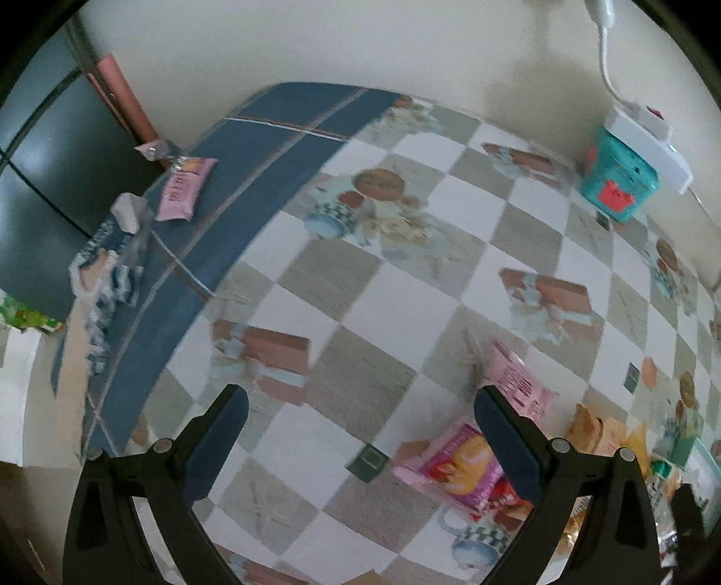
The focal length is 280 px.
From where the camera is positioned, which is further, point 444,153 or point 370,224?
point 444,153

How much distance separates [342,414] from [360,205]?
178 mm

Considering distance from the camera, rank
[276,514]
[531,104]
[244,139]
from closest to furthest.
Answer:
[276,514] → [531,104] → [244,139]

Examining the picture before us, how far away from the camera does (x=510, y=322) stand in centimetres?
18.8

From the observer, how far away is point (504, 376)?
147 mm

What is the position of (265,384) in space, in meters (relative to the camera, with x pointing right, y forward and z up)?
(-0.071, 0.194, -0.056)

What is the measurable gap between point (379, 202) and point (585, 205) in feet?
0.781

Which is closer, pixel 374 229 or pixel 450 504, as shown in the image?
pixel 450 504

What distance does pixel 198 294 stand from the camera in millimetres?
229

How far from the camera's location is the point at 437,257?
0.702ft

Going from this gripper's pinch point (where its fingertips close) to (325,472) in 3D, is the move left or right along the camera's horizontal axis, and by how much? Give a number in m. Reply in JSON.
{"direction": "left", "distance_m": 0.023}

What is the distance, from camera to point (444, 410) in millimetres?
174

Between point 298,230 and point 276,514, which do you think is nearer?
point 276,514

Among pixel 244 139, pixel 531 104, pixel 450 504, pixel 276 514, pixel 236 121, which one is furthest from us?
pixel 236 121

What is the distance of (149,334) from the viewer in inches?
8.73

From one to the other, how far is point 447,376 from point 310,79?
51.1 cm

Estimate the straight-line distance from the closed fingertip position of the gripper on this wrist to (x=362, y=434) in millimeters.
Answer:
67

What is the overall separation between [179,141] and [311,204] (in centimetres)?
108.0

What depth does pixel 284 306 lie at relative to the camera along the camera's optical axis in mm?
214

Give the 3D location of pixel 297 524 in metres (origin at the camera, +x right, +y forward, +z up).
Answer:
(-0.046, 0.154, -0.157)

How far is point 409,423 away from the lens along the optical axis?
17.4 cm

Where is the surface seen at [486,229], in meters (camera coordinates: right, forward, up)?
(0.111, 0.218, 0.070)

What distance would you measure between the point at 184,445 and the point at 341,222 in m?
0.212

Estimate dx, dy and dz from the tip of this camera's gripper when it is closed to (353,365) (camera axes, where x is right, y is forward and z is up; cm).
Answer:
(-0.4, 6.2, -0.4)

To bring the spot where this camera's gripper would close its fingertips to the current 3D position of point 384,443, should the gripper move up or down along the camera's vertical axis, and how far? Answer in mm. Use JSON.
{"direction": "down", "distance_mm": 55}

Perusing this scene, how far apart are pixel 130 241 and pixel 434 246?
1.077ft

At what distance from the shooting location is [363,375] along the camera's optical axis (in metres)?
0.189
